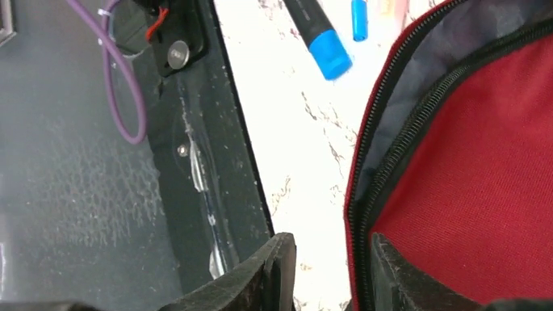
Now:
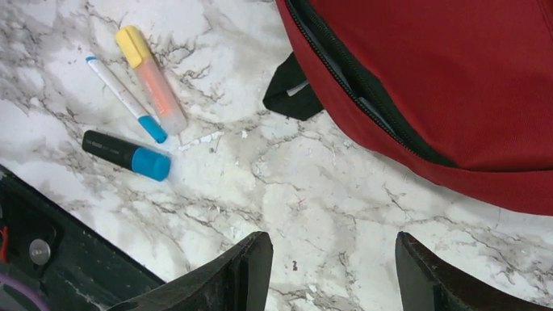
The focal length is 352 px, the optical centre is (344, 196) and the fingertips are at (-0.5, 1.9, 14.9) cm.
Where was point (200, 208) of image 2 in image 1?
[340, 136]
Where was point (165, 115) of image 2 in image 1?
[385, 17]
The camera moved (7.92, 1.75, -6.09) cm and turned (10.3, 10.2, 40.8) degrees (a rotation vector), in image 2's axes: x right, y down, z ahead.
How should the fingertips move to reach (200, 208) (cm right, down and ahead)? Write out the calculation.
In image 1: (340, 136)
Lens distortion: small
Corrected for the turn = (340, 136) rotated by (-10.3, -10.2, -40.8) degrees = (265, 233)
Disparity in x = 265 − 200 = 65 px
Pixels from centre = 265 − 344 = -79 px
Depth = (focal length × move right − pixels from centre × move ahead) ÷ disparity = (352 × 7.92 − (-79) × (-6.09)) ÷ 65 = (2787.84 − 481.11) ÷ 65 = 2306.73 ÷ 65 = 35.5 cm
Right of the camera = (x − centre x) × depth ÷ focal length = (200 − 344) × 35.5 ÷ 352 = -14.5 cm
Down from the camera = (y − centre y) × depth ÷ focal length = (208 − 196) × 35.5 ÷ 352 = 1.2 cm
Offset = (right, down, depth) − fingertips = (-14.5, 1.2, 35.5) − (-0.5, 1.9, 14.9) = (-14.0, -0.7, 20.6) cm
Between the fingers? no
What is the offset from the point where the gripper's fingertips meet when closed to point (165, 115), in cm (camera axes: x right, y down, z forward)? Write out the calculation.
In image 1: (385, 17)
Lens distortion: small
Corrected for the turn = (385, 17) rotated by (-10.3, -10.2, -40.8) degrees = (226, 119)
Disparity in x = 226 − 165 = 61 px
Pixels from centre = 226 − 344 = -118 px
Depth = (focal length × move right − pixels from centre × move ahead) ÷ disparity = (352 × 7.92 − (-118) × (-6.09)) ÷ 61 = (2787.84 − 718.62) ÷ 61 = 2069.22 ÷ 61 = 33.9 cm
Right of the camera ≈ -17.4 cm
Down from the camera ≈ -7.9 cm
Offset = (right, down, depth) − fingertips = (-17.4, -7.9, 33.9) − (-0.5, 1.9, 14.9) = (-16.9, -9.8, 19.0) cm
Between the fingers? no
